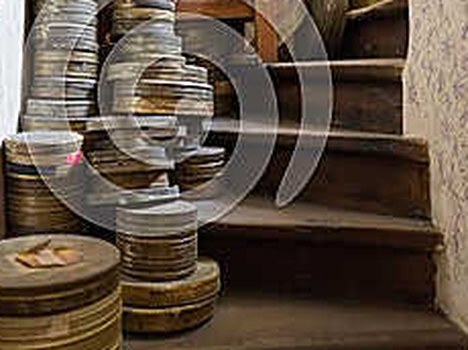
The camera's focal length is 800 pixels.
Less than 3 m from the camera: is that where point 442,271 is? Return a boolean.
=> true
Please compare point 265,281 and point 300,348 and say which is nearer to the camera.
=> point 300,348
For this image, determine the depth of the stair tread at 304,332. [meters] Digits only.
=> 1.69
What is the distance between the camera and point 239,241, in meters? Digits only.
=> 1.93
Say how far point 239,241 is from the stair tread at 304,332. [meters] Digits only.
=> 0.30
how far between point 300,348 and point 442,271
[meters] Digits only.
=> 0.39
